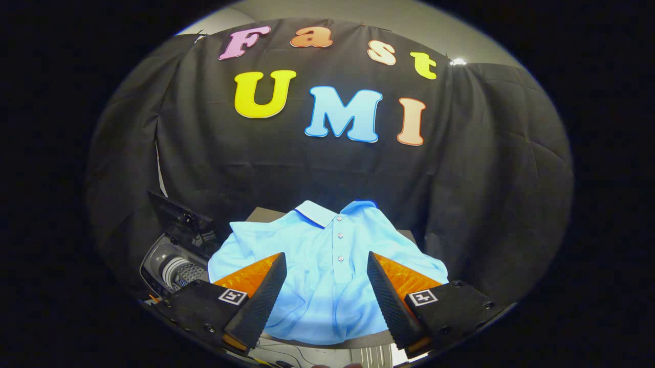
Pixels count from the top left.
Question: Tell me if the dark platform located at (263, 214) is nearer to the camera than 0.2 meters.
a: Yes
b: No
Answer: b

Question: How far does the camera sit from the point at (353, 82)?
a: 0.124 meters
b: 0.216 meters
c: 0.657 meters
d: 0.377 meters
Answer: c

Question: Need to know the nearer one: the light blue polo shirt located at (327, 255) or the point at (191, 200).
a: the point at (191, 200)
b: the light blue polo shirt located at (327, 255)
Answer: b

